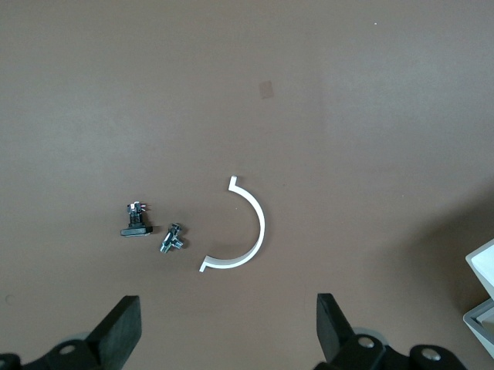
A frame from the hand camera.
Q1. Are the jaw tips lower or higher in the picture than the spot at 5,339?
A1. Higher.

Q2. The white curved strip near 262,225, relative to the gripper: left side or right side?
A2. Right.

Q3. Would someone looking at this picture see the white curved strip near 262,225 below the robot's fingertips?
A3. No.

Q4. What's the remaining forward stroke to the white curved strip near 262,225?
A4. 15.2 inches.

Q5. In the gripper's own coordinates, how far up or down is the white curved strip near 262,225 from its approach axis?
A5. Down: 1.6 inches.

